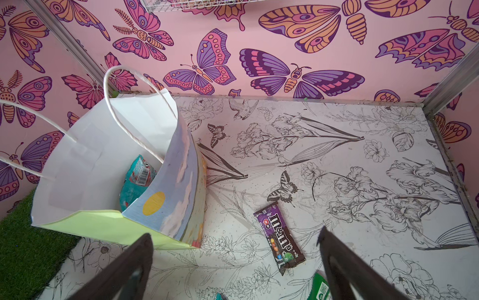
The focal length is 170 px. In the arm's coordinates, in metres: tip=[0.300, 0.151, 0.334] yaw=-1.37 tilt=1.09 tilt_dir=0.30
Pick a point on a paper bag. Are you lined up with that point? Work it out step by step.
Paper bag: at (103, 226)
Spot straight below the gripper: (263, 267)
Error right in the image ≈ -0.186 m
Error up in the image ≈ 0.031 m
Image right, in the arm's axes = (cos(yaw), sin(yaw)) = (cos(-1.37), sin(-1.37)) = (0.199, -0.980)
Image up, in the arm's axes = (-sin(yaw), cos(yaw)) = (0.980, 0.199)
Move = error right · image right + error up · image up = -0.186 · (0.199, -0.980) + 0.031 · (0.980, 0.199) = (-0.007, 0.188) m
Target = tip + move = (0.300, 0.151) + (-0.007, 0.188) = (0.293, 0.339) m
Length of the move = √((-0.007)² + 0.188²) = 0.188 m
Lined up (within 0.02 m)? 0.188 ≥ 0.02, so no
